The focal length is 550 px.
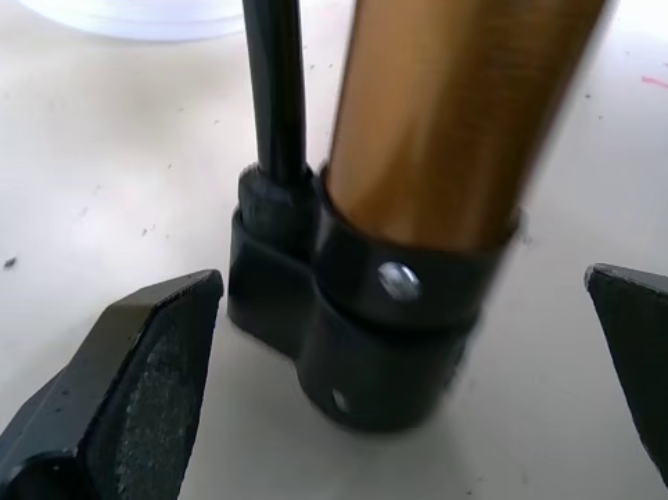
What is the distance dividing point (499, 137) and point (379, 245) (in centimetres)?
2.1

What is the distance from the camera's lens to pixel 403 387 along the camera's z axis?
0.086m

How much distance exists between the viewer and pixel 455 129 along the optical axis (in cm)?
6.0

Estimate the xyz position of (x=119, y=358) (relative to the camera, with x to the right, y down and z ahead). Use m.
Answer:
(-0.026, 0.013, 0.067)

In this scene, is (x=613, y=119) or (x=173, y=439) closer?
(x=173, y=439)

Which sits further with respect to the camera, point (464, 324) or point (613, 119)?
point (613, 119)

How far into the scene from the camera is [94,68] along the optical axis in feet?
0.503

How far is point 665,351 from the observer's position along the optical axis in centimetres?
7.7

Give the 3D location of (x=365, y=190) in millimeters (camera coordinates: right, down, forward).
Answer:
(4, -8, 70)

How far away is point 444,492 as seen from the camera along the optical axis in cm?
9.2

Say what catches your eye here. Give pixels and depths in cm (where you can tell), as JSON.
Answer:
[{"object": "black base cap", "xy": [374, 312], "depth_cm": 7.7}, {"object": "white ring", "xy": [118, 6]}, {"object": "thin black hose", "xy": [269, 35], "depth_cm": 7.6}]

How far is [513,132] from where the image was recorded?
6.0 centimetres

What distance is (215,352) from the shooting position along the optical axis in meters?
0.103

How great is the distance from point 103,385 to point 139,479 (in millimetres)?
13

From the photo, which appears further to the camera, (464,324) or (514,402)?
(514,402)

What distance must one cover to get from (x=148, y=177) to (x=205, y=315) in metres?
0.046

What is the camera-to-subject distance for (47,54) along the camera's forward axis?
15.5cm
